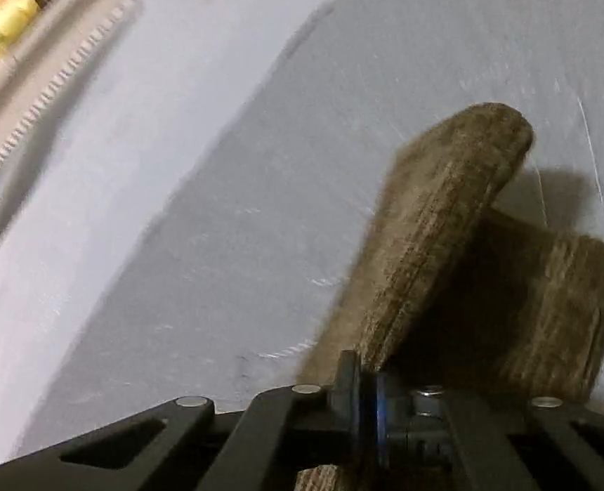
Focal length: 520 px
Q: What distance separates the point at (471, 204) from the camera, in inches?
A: It's about 5.9 inches away.
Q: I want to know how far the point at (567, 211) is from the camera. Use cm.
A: 22.9 centimetres, roughly.
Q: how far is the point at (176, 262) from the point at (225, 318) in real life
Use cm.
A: Close to 8.7 centimetres.
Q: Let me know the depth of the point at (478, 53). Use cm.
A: It's roughly 32.2 centimetres from the lens.
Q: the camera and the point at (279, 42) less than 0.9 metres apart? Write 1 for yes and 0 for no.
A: 1
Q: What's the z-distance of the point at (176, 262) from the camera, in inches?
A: I'd say 15.7 inches.
